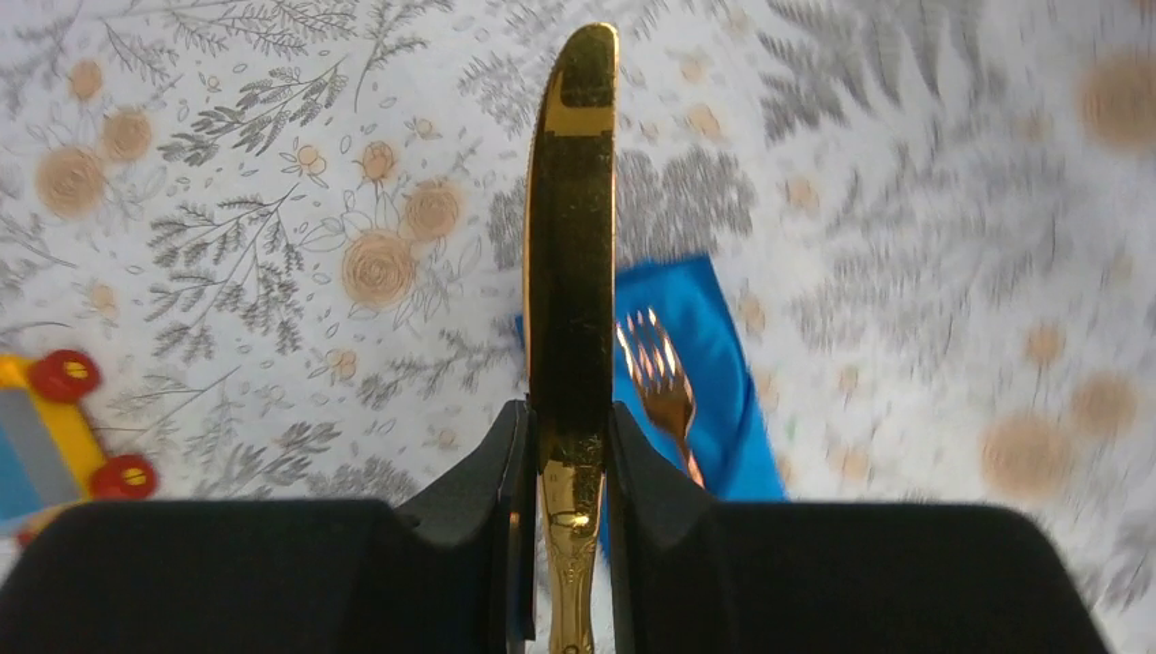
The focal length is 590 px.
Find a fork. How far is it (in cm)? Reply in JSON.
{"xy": [656, 368], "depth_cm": 27.2}
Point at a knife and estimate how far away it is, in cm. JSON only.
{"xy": [567, 262], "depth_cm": 11.5}
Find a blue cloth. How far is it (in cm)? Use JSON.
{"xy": [672, 286], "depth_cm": 26.0}
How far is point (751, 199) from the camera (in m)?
0.284
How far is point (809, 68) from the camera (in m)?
0.282
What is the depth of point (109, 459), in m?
0.297
